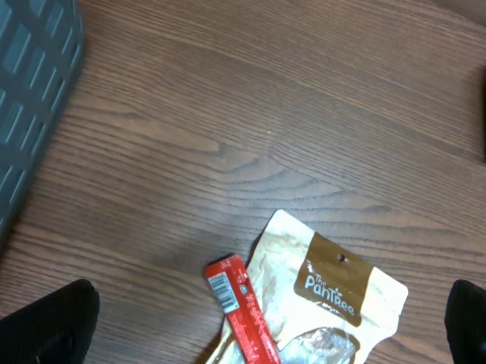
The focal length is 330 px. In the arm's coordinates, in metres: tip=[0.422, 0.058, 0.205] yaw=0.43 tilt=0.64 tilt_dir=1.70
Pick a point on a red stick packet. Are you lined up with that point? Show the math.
Red stick packet: at (226, 272)
Spot straight below the gripper: (215, 254)
Error right in the image ≈ 0.009 m
Error up in the image ≈ -0.014 m
Image right, in the arm's axes = (cos(yaw), sin(yaw)) = (cos(0.43), sin(0.43)) = (0.909, 0.417)
Image up, in the arm's axes = (-sin(yaw), cos(yaw)) = (-0.417, 0.909)
Move = error right * image right + error up * image up = 0.009 * (0.909, 0.417) + (-0.014) * (-0.417, 0.909) = (0.014, -0.009) m
Target = tip + move = (0.422, 0.058) + (0.014, -0.009) = (0.436, 0.049) m
Length of the move = sqrt(0.014^2 + (-0.009)^2) = 0.017 m
Lined up (within 0.02 m)? 0.017 < 0.02, so yes
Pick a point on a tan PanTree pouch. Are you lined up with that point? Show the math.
Tan PanTree pouch: at (331, 301)
Spot straight below the gripper: (215, 254)
Error right in the image ≈ 0.101 m
Error up in the image ≈ -0.040 m
Image right, in the arm's axes = (cos(yaw), sin(yaw)) = (cos(0.43), sin(0.43)) = (0.909, 0.417)
Image up, in the arm's axes = (-sin(yaw), cos(yaw)) = (-0.417, 0.909)
Move = error right * image right + error up * image up = 0.101 * (0.909, 0.417) + (-0.040) * (-0.417, 0.909) = (0.108, 0.006) m
Target = tip + move = (0.422, 0.058) + (0.108, 0.006) = (0.530, 0.064) m
Length of the move = sqrt(0.108^2 + 0.006^2) = 0.108 m
Lined up (within 0.02 m)? 0.108 >= 0.02, so no
